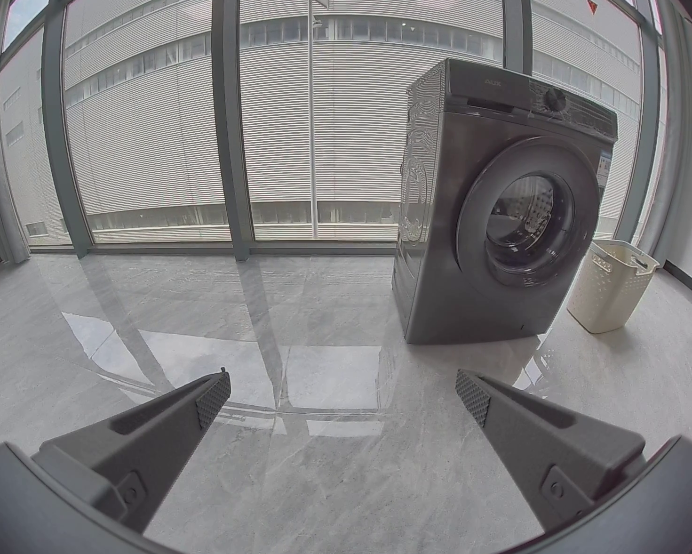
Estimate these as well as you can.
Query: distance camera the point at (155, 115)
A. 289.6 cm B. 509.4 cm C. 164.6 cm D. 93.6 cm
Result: D. 93.6 cm
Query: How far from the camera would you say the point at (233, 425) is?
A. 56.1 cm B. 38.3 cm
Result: A. 56.1 cm
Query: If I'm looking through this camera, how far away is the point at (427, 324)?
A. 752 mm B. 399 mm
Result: A. 752 mm
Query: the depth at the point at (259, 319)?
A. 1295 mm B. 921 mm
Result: B. 921 mm
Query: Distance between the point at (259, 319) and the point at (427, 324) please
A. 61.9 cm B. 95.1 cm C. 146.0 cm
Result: A. 61.9 cm
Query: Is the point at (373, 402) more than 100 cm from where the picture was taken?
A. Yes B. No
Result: B. No
